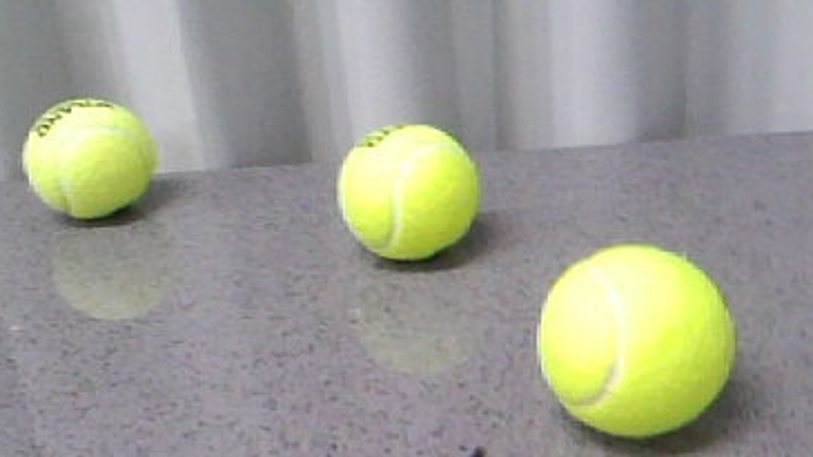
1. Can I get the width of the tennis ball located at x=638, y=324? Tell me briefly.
6.5 cm, roughly.
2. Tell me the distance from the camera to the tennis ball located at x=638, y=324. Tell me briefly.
Roughly 35.3 cm.
